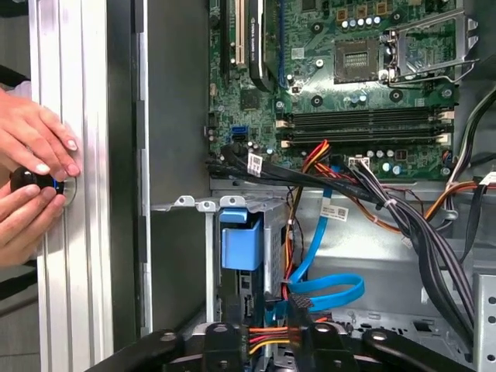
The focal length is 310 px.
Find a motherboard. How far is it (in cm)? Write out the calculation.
Pixel: (307, 73)
Edges: (209, 91), (456, 91)
Apparent span = 456 - 209 = 247 px
Actual span ≈ 24.4 cm
Distance = focal length × actual span / apparent span = 310 × 24.4 / 247 = 30.6 cm
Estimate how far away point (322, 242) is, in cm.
33.6
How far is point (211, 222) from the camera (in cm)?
20.5
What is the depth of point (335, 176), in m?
0.27
